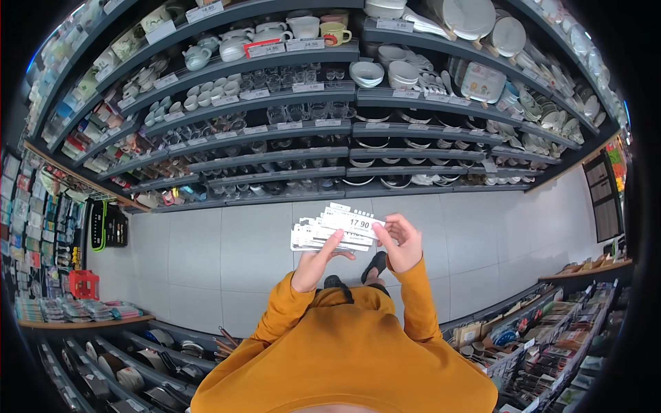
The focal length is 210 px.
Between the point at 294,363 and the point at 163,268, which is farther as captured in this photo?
the point at 163,268

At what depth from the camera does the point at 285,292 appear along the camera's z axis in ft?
1.08

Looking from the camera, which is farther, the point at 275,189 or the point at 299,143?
the point at 275,189

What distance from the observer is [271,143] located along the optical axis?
973mm

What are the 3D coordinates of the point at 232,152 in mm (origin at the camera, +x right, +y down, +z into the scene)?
(-451, -305, 1015)

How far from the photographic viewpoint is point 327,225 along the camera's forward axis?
1.046ft

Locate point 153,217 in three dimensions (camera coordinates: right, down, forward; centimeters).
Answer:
(-166.9, 6.4, 164.7)

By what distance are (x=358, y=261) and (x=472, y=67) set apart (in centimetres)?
130.0

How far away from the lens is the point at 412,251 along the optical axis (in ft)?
1.01

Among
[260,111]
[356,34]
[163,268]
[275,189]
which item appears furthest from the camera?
[163,268]

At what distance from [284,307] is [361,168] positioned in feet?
3.38

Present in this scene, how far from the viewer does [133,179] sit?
1131mm

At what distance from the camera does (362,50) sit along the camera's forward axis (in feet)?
2.27

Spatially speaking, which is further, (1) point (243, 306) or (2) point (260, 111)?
(1) point (243, 306)

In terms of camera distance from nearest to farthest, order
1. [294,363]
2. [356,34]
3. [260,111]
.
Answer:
[294,363] < [356,34] < [260,111]

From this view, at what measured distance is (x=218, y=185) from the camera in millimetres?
1300

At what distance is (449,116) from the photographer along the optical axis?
35.23 inches

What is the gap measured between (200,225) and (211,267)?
37.8 cm

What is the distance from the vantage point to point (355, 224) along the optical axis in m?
0.33

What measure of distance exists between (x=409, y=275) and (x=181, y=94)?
3.119 feet

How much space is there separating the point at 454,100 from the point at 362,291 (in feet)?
2.54

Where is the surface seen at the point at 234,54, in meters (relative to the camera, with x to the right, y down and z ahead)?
(-0.236, -0.439, 0.435)

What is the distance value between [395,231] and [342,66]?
0.79m
